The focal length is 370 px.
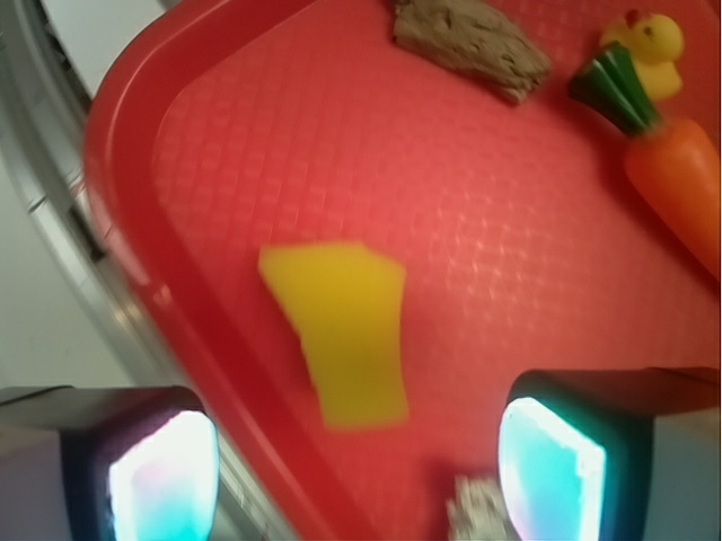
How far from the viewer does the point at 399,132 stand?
0.13 metres

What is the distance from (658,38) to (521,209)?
7.4 cm

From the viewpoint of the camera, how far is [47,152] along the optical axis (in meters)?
0.13

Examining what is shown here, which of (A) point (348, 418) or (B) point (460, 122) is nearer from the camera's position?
(A) point (348, 418)

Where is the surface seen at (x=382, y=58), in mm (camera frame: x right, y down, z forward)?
(15, -80, 133)

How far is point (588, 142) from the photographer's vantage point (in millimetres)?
133

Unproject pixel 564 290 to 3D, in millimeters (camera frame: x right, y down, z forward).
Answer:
(82, 5, 134)

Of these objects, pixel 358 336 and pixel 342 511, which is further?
pixel 342 511

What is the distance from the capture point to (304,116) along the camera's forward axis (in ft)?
0.44

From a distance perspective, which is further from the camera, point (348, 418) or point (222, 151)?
point (222, 151)

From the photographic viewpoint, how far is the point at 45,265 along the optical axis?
0.14m

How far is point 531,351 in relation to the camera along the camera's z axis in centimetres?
13.4

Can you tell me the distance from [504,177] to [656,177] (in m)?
0.05

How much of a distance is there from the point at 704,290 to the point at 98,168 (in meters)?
0.23

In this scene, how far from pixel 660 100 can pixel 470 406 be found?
0.460ft

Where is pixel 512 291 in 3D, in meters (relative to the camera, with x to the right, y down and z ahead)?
(0.062, 0.006, 0.134)

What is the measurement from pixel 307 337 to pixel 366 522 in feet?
0.27

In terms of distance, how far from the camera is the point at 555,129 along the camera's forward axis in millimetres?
133

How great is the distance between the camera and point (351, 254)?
108mm

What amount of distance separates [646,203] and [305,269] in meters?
0.13

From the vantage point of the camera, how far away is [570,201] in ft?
0.44
